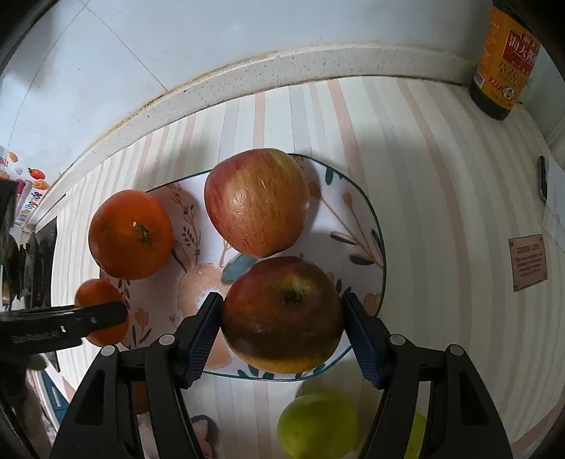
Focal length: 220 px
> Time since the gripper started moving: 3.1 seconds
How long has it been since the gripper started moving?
It has been 3.1 seconds since the gripper started moving.
> How far does the camera sit from the striped cloth near (441,212)?
roughly 13.8 cm
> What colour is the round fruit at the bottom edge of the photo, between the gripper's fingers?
Yellowish green
> How far into the scene is the larger orange near (130,235), counting from the camera?
roughly 12.8 cm
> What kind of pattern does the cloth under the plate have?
The cloth has a pattern of stripes.
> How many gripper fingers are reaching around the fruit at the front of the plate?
Two fingers
> Estimate the distance from the camera to the dark red apple near (283,314).
roughly 9.0 cm
